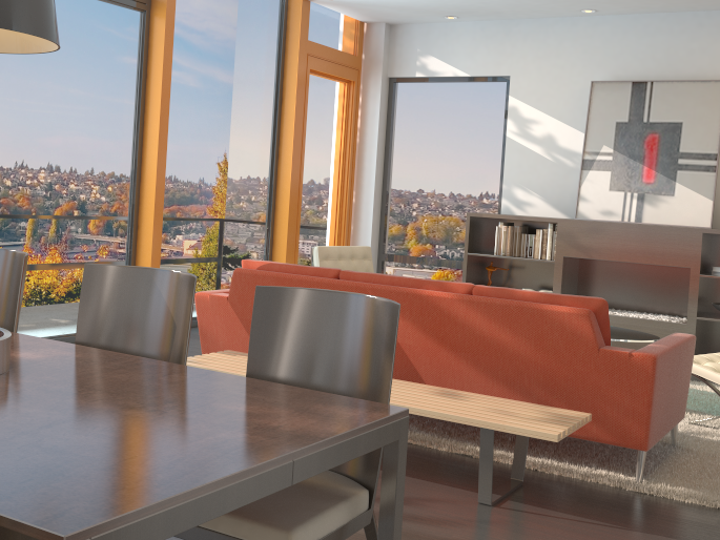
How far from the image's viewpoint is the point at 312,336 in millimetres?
2750

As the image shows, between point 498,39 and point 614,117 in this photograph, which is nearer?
point 614,117

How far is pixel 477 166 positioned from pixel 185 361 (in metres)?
7.25

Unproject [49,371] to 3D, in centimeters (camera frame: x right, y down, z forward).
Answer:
(-86, 28, 256)

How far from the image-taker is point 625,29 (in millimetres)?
8886

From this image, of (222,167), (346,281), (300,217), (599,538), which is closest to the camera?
(599,538)

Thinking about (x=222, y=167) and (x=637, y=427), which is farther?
(x=222, y=167)

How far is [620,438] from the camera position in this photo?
14.2ft

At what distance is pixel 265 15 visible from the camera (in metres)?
8.76

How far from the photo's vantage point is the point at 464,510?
3877 millimetres

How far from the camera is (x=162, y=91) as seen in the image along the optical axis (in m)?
7.33

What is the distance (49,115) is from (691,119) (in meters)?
5.54

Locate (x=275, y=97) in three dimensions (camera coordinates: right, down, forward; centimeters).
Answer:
(-82, -170, 904)

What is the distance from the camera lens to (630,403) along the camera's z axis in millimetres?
4269

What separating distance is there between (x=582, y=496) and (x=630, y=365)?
612 millimetres

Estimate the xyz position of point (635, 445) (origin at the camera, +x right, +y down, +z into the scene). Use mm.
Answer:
(1240, 790, 4307)

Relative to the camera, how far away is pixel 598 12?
348 inches

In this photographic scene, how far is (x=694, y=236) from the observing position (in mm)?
8025

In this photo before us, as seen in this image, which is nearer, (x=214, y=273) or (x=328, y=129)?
(x=214, y=273)

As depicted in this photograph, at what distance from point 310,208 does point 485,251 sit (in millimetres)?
1838

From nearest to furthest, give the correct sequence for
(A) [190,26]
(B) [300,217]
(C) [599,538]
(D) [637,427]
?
1. (C) [599,538]
2. (D) [637,427]
3. (A) [190,26]
4. (B) [300,217]

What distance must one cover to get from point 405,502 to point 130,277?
1.56m

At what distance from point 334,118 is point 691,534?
6830mm
